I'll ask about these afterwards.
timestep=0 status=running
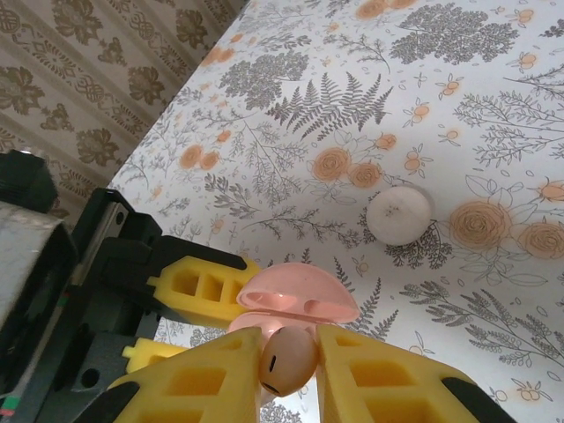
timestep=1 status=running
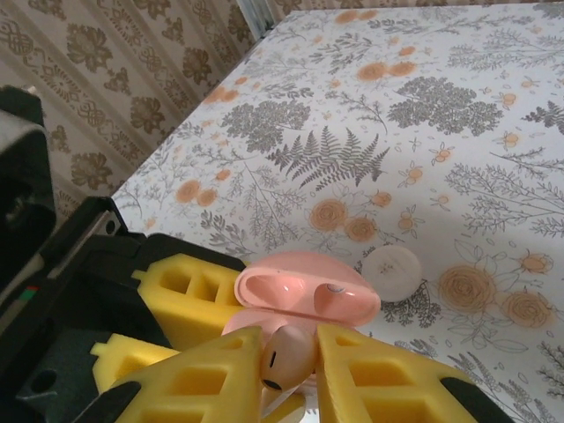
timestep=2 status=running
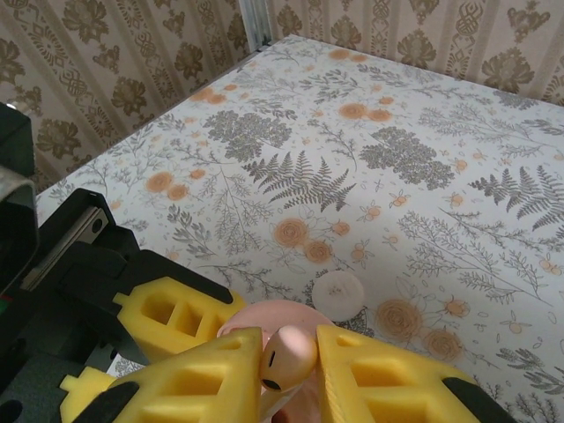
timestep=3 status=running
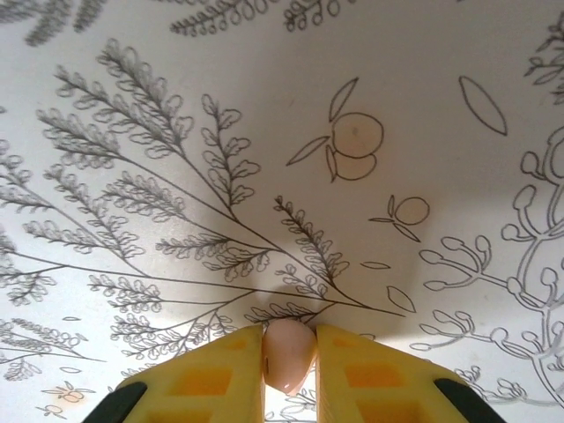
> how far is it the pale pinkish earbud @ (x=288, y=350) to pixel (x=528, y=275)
5.8 centimeters.
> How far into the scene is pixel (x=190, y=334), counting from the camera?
9.8 centimeters.
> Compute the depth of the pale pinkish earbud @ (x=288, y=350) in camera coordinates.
8.3 centimeters.
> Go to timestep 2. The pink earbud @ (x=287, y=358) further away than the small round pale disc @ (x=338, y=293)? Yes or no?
No.
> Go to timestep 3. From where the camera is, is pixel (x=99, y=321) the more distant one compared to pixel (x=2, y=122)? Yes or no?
Yes.
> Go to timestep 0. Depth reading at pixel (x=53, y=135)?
54.2 centimeters.
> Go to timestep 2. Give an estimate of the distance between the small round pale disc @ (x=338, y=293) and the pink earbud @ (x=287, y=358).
24.8 centimeters.
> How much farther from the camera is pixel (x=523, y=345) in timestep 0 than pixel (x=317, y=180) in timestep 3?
14.1 centimeters.
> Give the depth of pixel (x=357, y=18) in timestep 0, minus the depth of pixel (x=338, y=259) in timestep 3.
36.2 centimeters.
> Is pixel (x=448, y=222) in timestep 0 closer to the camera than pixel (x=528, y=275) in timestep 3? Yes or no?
No.
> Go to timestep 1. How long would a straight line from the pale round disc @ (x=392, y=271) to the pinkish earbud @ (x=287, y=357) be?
21.9 centimeters.
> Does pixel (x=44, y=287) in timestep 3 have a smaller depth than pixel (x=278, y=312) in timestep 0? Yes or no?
Yes.
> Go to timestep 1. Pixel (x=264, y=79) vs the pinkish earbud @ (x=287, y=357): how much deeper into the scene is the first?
49.5 centimeters.
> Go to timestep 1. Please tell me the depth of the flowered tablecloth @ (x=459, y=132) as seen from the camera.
36.3 centimeters.
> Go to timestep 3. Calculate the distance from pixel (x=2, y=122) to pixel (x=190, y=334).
6.7 centimeters.
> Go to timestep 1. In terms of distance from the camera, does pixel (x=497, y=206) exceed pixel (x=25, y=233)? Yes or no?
Yes.
